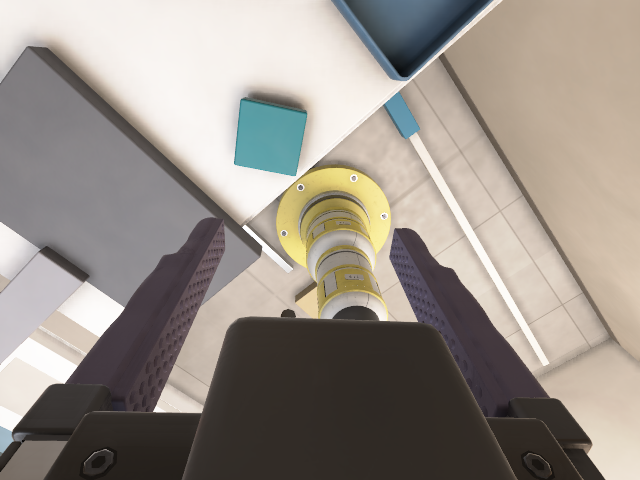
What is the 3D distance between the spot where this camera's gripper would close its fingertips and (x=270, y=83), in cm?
21.0

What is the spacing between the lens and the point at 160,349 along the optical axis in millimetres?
91

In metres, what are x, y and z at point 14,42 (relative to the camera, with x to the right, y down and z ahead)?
(-0.259, -0.168, 0.294)

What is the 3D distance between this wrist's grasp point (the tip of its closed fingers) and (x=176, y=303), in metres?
0.08

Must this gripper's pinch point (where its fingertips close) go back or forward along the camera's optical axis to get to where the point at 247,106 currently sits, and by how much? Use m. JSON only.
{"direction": "forward", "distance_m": 0.136}

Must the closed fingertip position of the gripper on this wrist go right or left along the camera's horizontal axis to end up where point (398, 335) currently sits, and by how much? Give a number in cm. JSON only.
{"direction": "right", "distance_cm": 1.6}

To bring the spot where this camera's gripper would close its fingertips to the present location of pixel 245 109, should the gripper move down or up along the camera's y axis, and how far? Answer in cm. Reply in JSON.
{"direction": "up", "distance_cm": 11.4}

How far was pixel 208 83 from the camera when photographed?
1.032 ft

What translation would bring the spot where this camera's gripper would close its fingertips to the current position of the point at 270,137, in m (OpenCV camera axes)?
(-0.040, -0.093, 0.148)

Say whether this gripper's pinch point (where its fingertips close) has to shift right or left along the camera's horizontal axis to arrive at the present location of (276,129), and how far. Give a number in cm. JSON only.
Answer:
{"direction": "left", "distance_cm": 3.4}

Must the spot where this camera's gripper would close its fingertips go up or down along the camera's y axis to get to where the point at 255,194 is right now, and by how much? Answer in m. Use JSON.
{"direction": "up", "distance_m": 0.047}

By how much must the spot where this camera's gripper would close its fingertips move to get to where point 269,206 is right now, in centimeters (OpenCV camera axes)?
(-18.0, -12.2, 109.9)

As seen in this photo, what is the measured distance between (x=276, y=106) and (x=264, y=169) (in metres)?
0.06

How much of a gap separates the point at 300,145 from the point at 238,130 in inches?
2.26

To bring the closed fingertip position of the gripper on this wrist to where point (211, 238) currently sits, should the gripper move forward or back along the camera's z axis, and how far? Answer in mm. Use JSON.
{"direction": "back", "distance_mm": 27}

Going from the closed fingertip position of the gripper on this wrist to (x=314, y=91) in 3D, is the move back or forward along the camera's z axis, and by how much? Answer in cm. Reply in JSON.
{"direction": "forward", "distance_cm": 15.3}

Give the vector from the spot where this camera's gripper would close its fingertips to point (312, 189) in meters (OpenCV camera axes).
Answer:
(-0.021, -0.174, 1.030)

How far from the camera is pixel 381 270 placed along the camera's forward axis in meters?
1.41

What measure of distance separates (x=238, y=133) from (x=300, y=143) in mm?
57

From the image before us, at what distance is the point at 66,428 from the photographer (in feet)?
0.20
